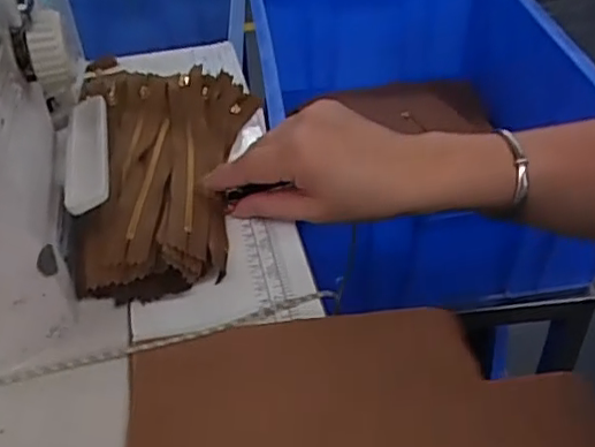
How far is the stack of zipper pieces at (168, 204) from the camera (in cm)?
46.4
